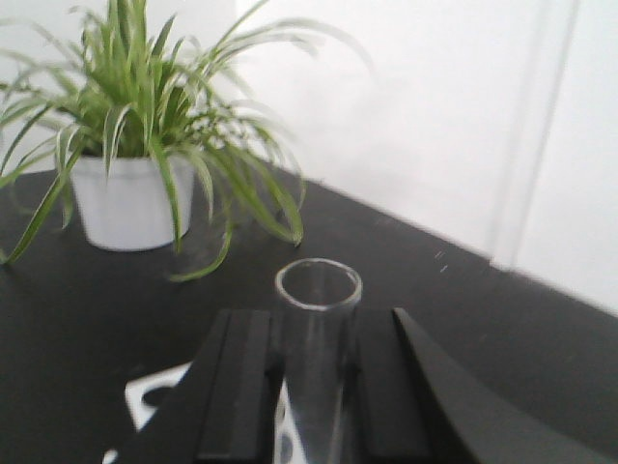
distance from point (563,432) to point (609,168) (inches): 12.1
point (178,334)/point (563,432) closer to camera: point (563,432)
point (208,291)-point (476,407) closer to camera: point (476,407)
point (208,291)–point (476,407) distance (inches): 20.2
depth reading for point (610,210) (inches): 21.7
